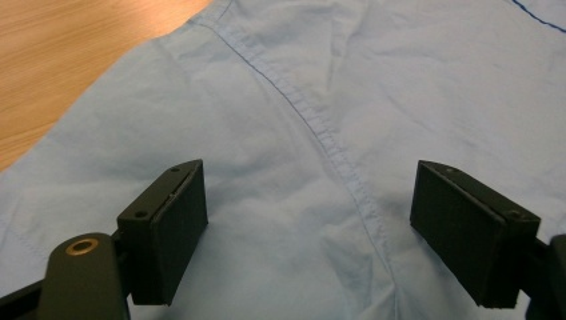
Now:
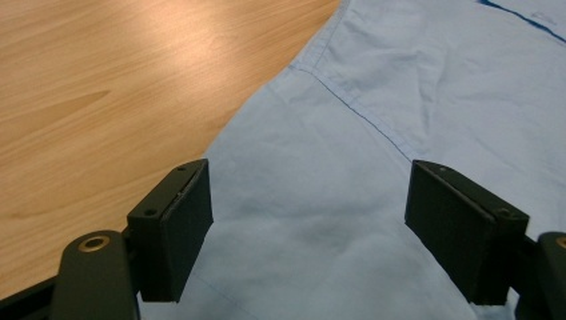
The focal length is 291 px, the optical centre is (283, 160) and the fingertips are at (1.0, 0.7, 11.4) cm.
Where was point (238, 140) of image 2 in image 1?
[105, 96]
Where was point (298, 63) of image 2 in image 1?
[200, 18]
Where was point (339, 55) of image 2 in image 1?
[246, 9]
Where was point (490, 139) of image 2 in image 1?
[402, 96]
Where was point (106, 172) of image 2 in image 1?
out of view
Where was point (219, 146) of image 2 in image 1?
[84, 102]
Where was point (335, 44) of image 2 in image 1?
out of view
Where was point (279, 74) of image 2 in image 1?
[174, 29]
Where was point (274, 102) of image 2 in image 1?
[157, 56]
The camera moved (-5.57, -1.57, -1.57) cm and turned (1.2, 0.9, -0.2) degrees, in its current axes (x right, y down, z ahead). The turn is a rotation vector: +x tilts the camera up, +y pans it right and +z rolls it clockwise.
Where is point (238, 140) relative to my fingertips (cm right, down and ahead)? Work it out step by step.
Same point in image 1: (105, 96)
Lens distortion: small
Without the rotation = (105, 96) rotated by (-1.2, -0.9, 0.2) degrees = (100, 101)
Parallax in x = 100 - 238 = -138 px
Pixels from centre = 100 - 283 = -183 px
Depth = (focal length * move right - pixels from centre * move ahead) / parallax = (291 * (-5.57) - (-183) * (-1.57)) / (-138) = (-1620.87 - 287.31) / (-138) = -1908.18 / (-138) = 13.8 cm
Right of the camera = (x - centre x) * depth / focal length = (238 - 283) * 13.8 / 291 = -2.1 cm
Down from the camera = (y - centre y) * depth / focal length = (140 - 160) * 13.8 / 291 = -0.9 cm
From the fingertips = (right, down, depth) - fingertips = (-2.1, -0.9, 13.8) - (1.0, 0.7, 11.4) = (-3.1, -1.6, 2.4) cm
If I closed now, would that point be between the fingertips? no
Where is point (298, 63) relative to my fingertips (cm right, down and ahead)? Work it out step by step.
Same point in image 1: (200, 18)
Lens distortion: small
Without the rotation = (200, 18) rotated by (-1.2, -0.9, 0.2) degrees = (196, 25)
Parallax in x = 196 - 298 = -102 px
Pixels from centre = 196 - 283 = -87 px
Depth = (focal length * move right - pixels from centre * move ahead) / parallax = (291 * (-5.57) - (-87) * (-1.57)) / (-102) = (-1620.87 - 136.59) / (-102) = -1757.46 / (-102) = 17.2 cm
Right of the camera = (x - centre x) * depth / focal length = (298 - 283) * 17.2 / 291 = 0.9 cm
Down from the camera = (y - centre y) * depth / focal length = (63 - 160) * 17.2 / 291 = -5.7 cm
From the fingertips = (right, down, depth) - fingertips = (0.9, -5.7, 17.2) - (1.0, 0.7, 11.4) = (-0.1, -6.4, 5.8) cm
If I closed now, would that point be between the fingertips? no
